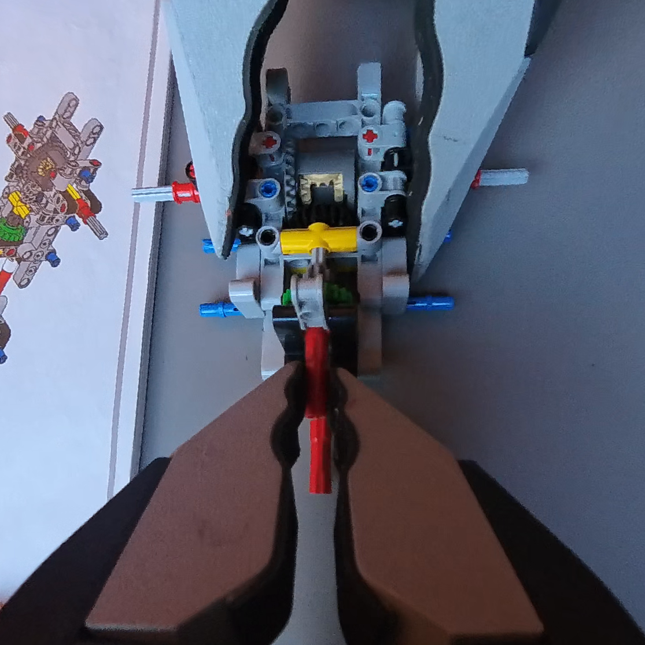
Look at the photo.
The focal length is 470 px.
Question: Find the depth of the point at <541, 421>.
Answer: 15.1 cm

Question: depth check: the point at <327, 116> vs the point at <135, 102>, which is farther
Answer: The point at <135, 102>

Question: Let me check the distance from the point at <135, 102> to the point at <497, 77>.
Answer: 14.1 cm

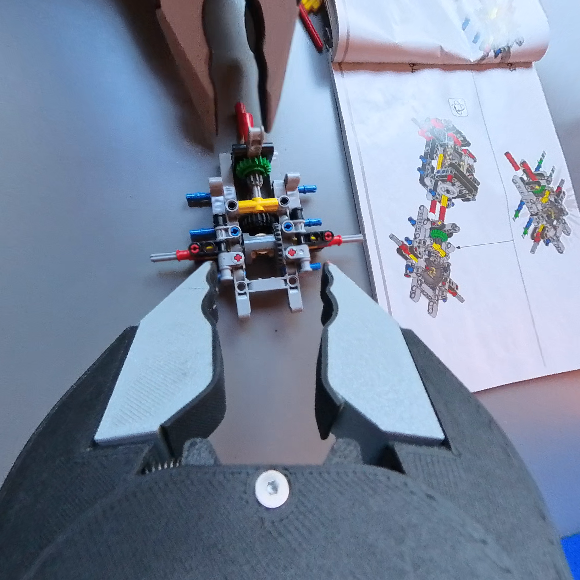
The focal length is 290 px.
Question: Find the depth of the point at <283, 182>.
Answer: 18.7 cm

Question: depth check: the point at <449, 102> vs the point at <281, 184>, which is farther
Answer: The point at <449, 102>

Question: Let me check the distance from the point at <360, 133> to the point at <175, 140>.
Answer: 13.5 cm

